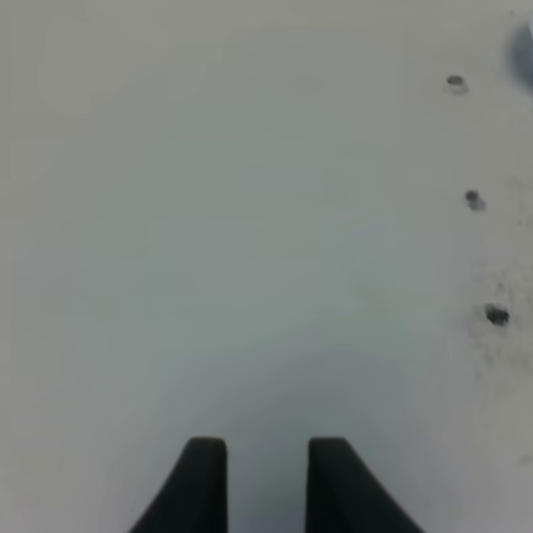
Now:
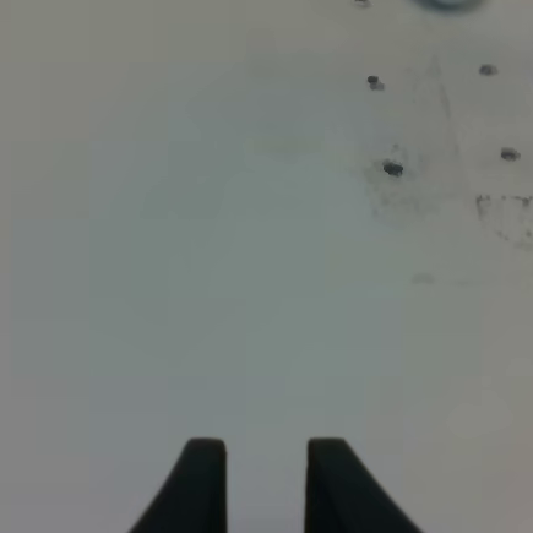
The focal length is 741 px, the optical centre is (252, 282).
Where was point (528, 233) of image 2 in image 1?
out of view
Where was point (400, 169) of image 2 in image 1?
[505, 316]
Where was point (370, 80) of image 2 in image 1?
[469, 196]
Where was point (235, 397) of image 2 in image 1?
out of view
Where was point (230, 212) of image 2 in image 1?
[321, 380]
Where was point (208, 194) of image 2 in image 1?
[297, 357]
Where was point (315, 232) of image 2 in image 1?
[414, 402]
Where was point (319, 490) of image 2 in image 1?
on the gripper
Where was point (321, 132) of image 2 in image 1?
[416, 270]
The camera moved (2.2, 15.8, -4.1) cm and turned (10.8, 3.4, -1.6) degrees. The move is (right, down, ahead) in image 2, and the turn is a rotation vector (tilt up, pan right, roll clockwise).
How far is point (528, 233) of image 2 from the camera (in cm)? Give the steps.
Same point in image 1: out of view, so can't triangulate
Depth ≈ 40.3 cm
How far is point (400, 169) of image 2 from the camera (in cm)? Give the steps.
Same point in image 1: (505, 316)
Lens distortion: small
Corrected for the turn = (505, 316) rotated by (-10.8, -3.4, 1.6) degrees = (460, 464)
Disparity in y = 464 - 169 = 295 px
Pixels from centre = 464 - 282 = 182 px
Depth = (focal length * move down - pixels from centre * move ahead) / disparity = (741 * 15.8 - 182 * (-4.1)) / 295 = (11707.8 - (-746.2)) / 295 = 12454 / 295 = 42.2 cm
